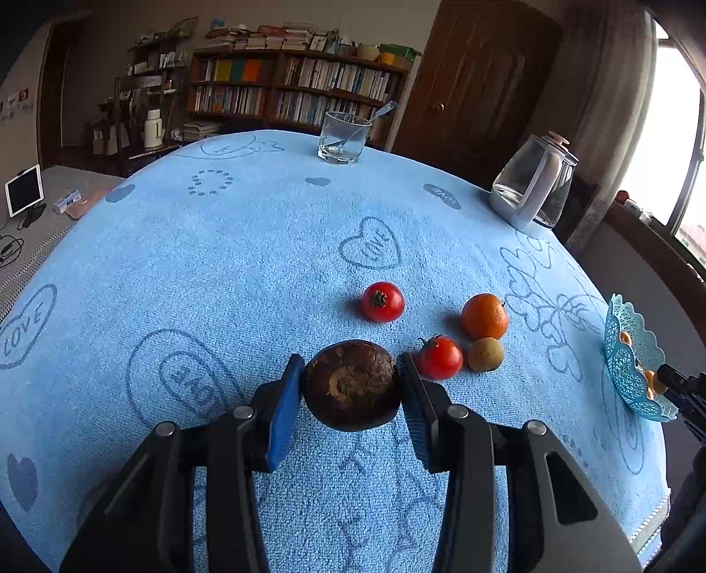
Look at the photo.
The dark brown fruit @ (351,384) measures 3.8 cm across.
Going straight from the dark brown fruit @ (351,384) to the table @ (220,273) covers 12.5 cm.
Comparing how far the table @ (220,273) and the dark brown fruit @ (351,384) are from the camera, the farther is the table.
